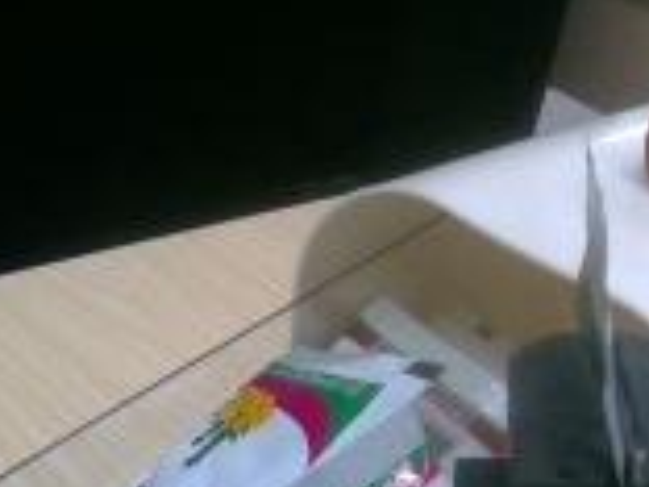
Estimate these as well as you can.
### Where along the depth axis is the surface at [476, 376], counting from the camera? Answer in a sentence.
From the viewpoint of this photo, the surface at [476, 376] is 24.1cm away.

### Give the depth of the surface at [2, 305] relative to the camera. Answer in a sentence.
The surface at [2, 305] appears at a camera distance of 51.1cm.

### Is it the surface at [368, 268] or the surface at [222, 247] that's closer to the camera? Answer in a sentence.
In the depth comparison of the surface at [368, 268] and the surface at [222, 247], the closer one is the surface at [368, 268].

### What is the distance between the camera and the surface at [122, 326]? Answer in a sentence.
The distance between the lens and the surface at [122, 326] is 50.2cm.

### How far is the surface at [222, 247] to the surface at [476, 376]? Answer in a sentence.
The surface at [222, 247] and the surface at [476, 376] are 35.6cm apart.

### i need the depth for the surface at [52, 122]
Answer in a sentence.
The distance between the lens and the surface at [52, 122] is 71.4cm.

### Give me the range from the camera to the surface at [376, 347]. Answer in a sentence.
The camera's distance to the surface at [376, 347] comes out to 25.0cm.

